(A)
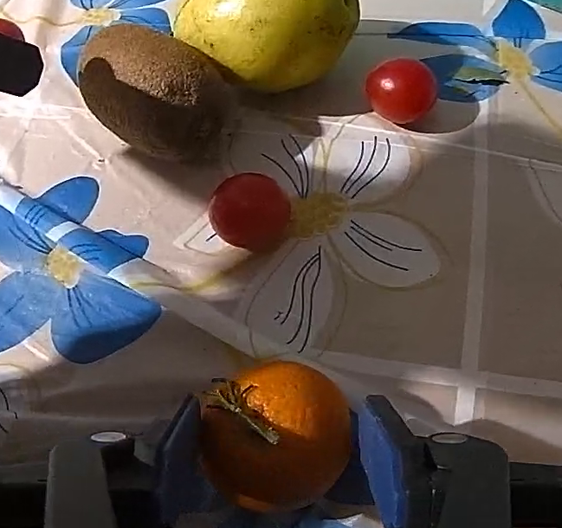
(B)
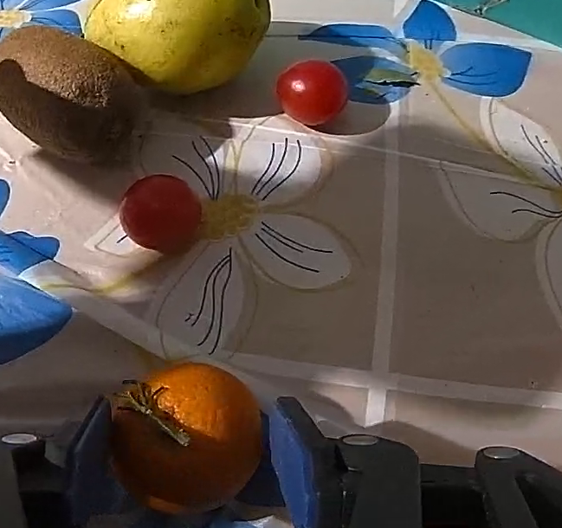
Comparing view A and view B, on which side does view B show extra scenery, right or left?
right
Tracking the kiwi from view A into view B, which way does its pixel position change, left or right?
left
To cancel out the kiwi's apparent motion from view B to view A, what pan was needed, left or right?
right
